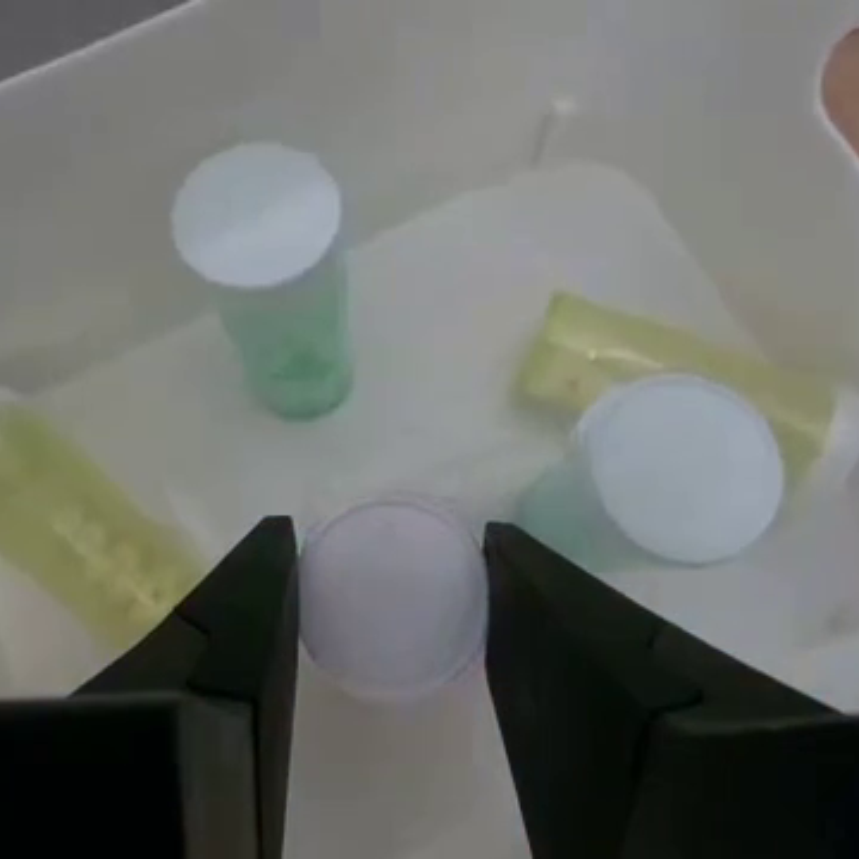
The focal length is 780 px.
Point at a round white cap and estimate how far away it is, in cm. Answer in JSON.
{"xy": [387, 604], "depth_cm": 10.0}
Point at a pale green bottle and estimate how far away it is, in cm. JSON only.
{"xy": [270, 273], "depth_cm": 11.3}
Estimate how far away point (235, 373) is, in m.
0.178
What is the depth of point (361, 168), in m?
0.161
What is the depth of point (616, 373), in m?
0.172
